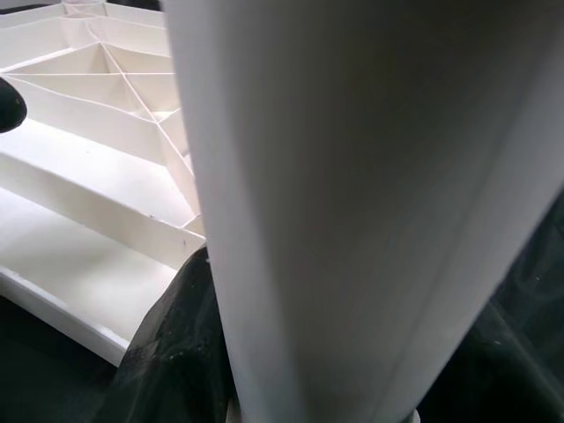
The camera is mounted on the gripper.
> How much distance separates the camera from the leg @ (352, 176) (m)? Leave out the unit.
0.049
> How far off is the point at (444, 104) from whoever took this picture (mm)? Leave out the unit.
44
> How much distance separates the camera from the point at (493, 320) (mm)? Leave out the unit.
61
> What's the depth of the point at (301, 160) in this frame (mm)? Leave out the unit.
50
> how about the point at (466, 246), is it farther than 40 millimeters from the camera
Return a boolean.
True
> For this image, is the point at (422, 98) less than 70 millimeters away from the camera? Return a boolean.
True
